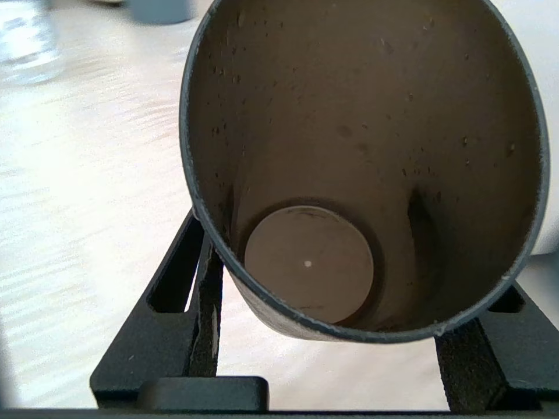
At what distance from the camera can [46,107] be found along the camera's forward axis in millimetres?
467

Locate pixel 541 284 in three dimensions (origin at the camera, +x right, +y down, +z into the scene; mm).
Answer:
(198, 57, 281)

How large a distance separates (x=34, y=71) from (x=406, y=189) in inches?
20.17

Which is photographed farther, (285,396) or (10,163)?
(10,163)

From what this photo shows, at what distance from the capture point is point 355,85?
0.332ft

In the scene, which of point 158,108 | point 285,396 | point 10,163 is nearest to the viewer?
point 285,396

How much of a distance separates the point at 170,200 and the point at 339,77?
0.901ft

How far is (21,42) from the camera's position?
445mm

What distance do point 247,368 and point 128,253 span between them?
0.135 m

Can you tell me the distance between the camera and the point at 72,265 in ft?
0.933

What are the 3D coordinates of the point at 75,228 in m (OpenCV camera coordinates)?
(-0.170, 0.016, 0.315)

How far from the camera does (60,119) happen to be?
1.471ft

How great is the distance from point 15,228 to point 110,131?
0.541 ft

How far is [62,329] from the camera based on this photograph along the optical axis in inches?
9.60

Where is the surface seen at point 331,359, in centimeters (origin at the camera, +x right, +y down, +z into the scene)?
(3.2, 9.5, 23.7)

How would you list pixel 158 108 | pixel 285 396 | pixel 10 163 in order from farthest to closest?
pixel 158 108 > pixel 10 163 > pixel 285 396

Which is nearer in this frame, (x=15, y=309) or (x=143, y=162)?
(x=15, y=309)

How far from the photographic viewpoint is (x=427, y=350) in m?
0.245

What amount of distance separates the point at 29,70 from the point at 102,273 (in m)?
0.328

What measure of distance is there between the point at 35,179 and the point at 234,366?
273 millimetres

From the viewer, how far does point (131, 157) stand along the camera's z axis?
0.397m

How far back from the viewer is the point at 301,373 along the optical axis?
230 mm

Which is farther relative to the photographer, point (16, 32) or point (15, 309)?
point (16, 32)
